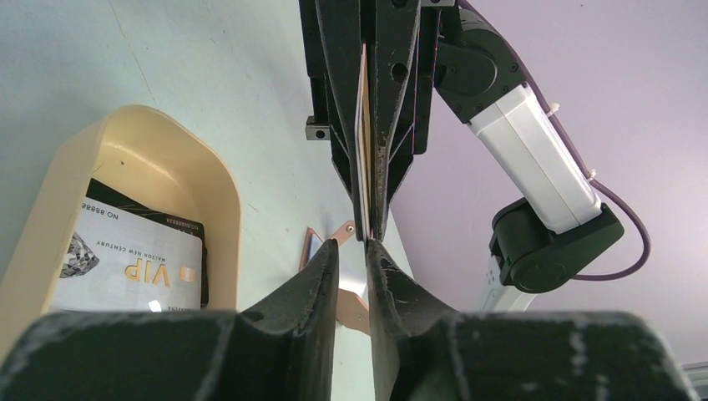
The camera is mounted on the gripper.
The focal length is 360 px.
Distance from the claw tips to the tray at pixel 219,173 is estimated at fourteen centimetres.
